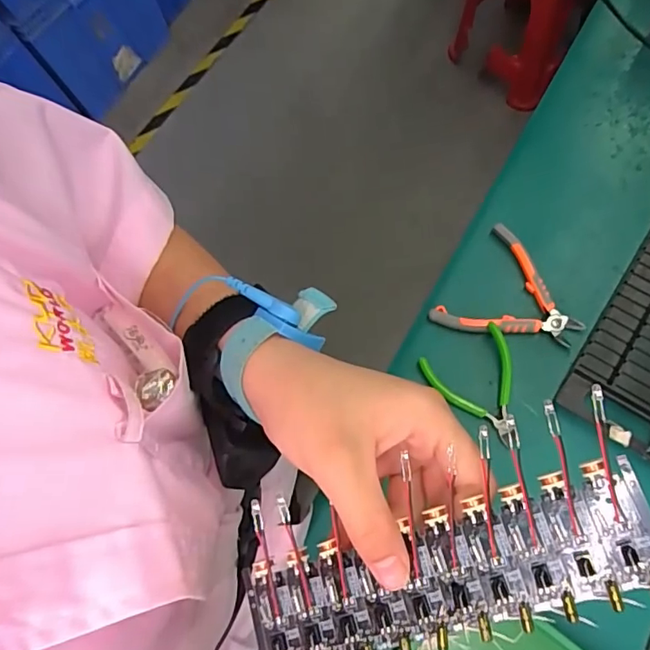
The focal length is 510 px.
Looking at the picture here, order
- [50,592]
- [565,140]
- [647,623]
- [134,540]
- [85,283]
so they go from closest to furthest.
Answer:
[50,592] → [134,540] → [85,283] → [647,623] → [565,140]

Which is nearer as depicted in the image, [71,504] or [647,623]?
[71,504]

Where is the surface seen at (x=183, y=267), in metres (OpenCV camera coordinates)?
(-0.082, -0.036, 0.309)

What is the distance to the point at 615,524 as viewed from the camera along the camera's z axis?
0.581ft

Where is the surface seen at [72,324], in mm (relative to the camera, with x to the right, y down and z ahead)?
(-99, -2, 214)

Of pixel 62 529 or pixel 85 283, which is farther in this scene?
pixel 85 283

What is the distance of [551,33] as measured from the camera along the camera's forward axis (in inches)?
51.81

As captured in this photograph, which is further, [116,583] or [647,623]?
[647,623]

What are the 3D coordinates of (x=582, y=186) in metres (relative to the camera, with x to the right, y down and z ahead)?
(0.311, -0.168, 0.570)

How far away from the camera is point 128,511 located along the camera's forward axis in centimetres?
20.0

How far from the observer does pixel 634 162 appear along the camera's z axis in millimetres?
548

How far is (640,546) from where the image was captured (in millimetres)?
173

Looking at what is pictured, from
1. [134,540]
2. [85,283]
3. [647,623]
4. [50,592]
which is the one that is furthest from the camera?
[647,623]

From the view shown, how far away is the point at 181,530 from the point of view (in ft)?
0.73

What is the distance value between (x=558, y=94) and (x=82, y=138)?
1.902 ft

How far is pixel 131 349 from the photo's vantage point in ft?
0.89

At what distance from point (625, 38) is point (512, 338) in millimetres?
436

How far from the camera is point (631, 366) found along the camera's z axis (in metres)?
0.48

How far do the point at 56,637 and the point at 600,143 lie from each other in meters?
0.66

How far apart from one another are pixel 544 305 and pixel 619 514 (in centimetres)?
37.8

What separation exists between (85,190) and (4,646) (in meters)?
0.21

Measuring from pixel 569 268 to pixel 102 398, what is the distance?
0.51m

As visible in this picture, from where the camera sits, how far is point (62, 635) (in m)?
0.17
